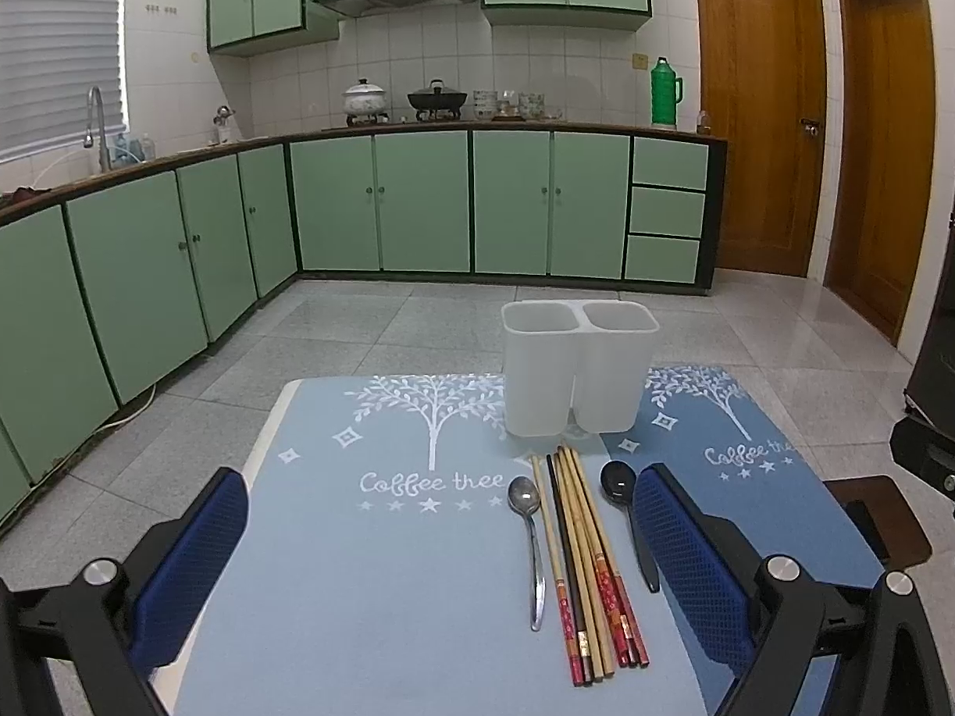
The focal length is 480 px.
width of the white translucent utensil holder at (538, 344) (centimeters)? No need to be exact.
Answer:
7 cm
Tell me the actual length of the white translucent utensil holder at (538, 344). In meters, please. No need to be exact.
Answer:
0.14 m
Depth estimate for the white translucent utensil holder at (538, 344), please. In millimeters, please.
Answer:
425 mm
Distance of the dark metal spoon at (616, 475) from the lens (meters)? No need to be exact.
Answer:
0.39 m
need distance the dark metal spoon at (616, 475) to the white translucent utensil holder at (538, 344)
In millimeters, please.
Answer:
139 mm
